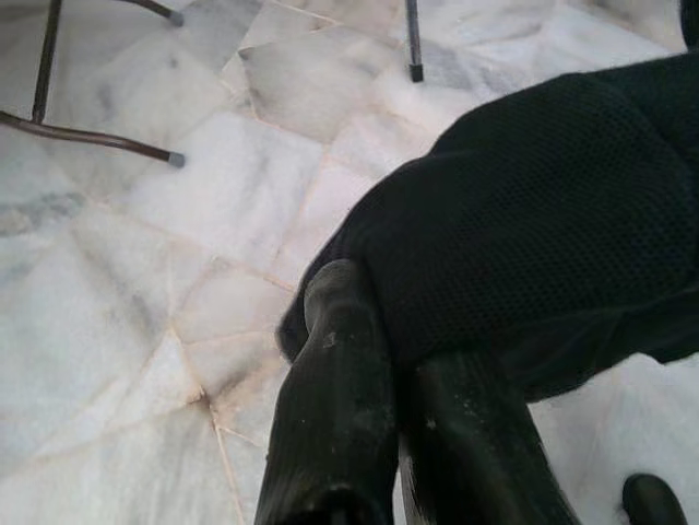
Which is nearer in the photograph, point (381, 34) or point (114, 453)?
point (114, 453)

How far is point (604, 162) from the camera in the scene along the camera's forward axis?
0.07 m

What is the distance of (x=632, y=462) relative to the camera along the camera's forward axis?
0.60 m

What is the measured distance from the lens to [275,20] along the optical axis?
3.258 feet

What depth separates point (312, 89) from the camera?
909 mm

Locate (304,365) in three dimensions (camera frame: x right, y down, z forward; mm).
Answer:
(-7, 15, 63)

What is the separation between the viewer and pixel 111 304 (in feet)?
2.51

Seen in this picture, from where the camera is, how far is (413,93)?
2.909ft

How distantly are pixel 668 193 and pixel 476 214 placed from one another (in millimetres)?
26

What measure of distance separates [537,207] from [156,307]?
779 millimetres

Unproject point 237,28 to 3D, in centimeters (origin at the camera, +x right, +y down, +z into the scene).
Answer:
(-25.7, -51.5, 99.1)

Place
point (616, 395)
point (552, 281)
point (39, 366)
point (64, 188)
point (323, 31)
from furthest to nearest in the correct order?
point (323, 31) > point (64, 188) > point (39, 366) > point (616, 395) > point (552, 281)

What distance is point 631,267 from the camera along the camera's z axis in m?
0.06

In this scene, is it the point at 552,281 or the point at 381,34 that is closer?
the point at 552,281

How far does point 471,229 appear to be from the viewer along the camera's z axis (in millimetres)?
72

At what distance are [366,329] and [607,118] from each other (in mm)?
50

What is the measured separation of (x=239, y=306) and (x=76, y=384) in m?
0.29

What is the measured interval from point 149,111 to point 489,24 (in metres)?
0.74

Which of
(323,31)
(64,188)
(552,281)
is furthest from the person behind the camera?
(323,31)

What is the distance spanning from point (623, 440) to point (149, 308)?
0.75 m

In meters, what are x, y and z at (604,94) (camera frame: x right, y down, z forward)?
(0.041, -0.027, 0.072)

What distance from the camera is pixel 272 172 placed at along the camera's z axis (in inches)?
33.14
